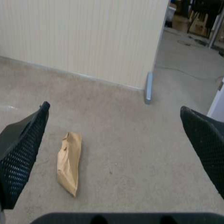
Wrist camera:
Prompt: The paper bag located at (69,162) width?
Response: 0.077m

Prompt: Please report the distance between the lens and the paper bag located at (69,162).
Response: 0.522m

